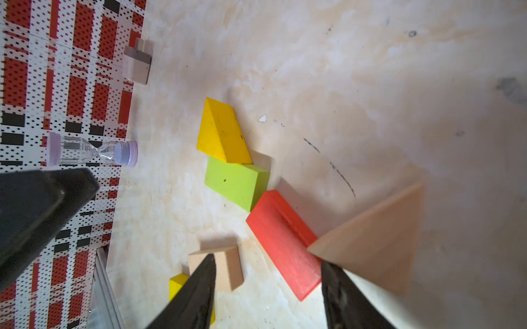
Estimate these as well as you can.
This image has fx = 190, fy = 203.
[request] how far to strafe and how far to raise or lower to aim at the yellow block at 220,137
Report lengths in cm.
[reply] 3.4 cm to the left and 4.1 cm up.
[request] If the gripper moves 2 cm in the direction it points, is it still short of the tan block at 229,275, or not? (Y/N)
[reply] Y.
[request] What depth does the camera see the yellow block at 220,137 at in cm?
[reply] 13.9 cm.
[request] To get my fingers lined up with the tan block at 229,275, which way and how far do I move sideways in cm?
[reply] 2.9 cm to the left.
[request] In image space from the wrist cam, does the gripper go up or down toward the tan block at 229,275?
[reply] Down.
